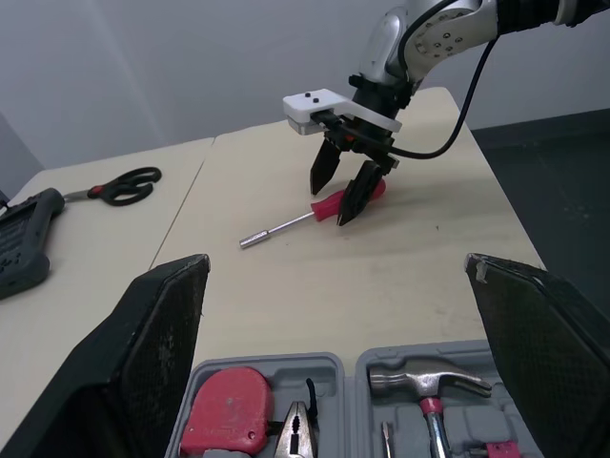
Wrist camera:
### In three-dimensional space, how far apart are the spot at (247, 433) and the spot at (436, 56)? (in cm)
32.3

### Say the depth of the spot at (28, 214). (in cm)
54.1

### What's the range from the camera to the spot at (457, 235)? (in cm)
34.9

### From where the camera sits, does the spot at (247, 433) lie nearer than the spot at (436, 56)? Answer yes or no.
yes

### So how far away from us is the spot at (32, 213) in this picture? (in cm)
52.6

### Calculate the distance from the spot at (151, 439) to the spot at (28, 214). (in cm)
61.2

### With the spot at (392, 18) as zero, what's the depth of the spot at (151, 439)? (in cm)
-25.8

